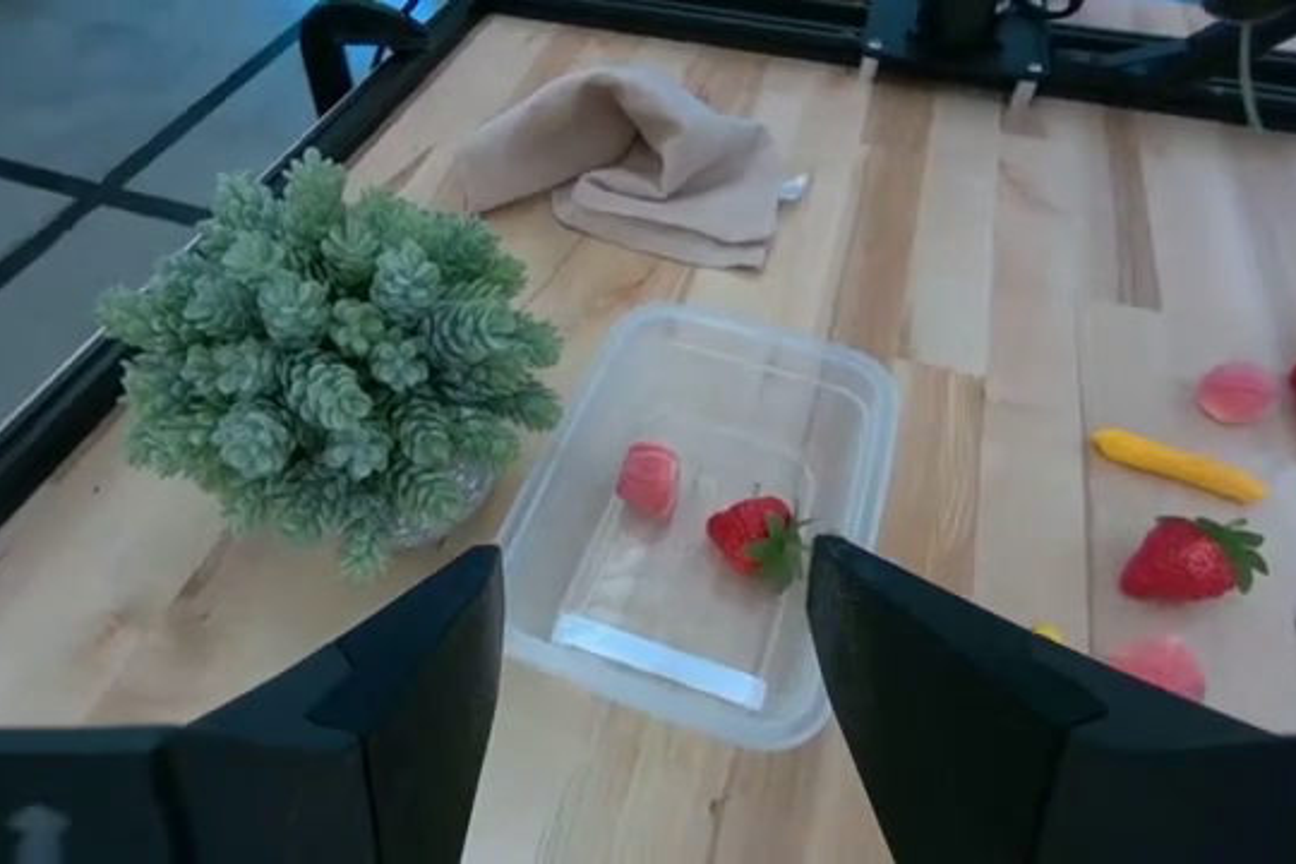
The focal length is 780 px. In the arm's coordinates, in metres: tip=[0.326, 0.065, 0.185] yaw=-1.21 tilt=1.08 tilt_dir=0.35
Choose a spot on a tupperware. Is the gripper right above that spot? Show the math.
Tupperware: pixel (704, 514)
Where the gripper would land: below the picture
Error right in the picture ~ 0.045 m
Error up in the picture ~ 0.143 m
Picture right, in the arm's axes = (cos(yaw), sin(yaw)) = (cos(-1.21), sin(-1.21)) = (0.353, -0.936)
Picture up, in the arm's axes = (-sin(yaw), cos(yaw)) = (0.936, 0.353)
Move = error right * picture right + error up * picture up = 0.045 * (0.353, -0.936) + 0.143 * (0.936, 0.353) = (0.150, 0.008) m
New position = tip + move = (0.326, 0.065) + (0.150, 0.008) = (0.476, 0.073) m
Length of the move = sqrt(0.150**2 + 0.008**2) = 0.150 m
Lined up (within 0.02 m)? 0.150 >= 0.02, so no
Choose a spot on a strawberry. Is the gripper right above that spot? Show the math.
Strawberry: pixel (759, 534)
Where the gripper would land: below the picture
Error right in the picture ~ 0.061 m
Error up in the picture ~ 0.116 m
Picture right, in the arm's axes = (cos(yaw), sin(yaw)) = (cos(-1.21), sin(-1.21)) = (0.353, -0.936)
Picture up, in the arm's axes = (-sin(yaw), cos(yaw)) = (0.936, 0.353)
Move = error right * picture right + error up * picture up = 0.061 * (0.353, -0.936) + 0.116 * (0.936, 0.353) = (0.130, -0.016) m
New position = tip + move = (0.326, 0.065) + (0.130, -0.016) = (0.456, 0.049) m
Length of the move = sqrt(0.130**2 + (-0.016)**2) = 0.131 m
Lined up (within 0.02 m)? 0.131 >= 0.02, so no
